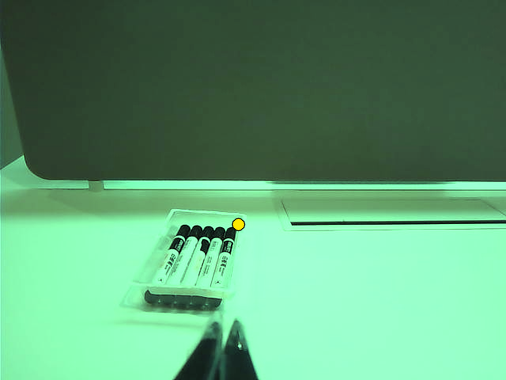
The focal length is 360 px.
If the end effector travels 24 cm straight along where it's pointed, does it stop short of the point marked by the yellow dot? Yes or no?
yes
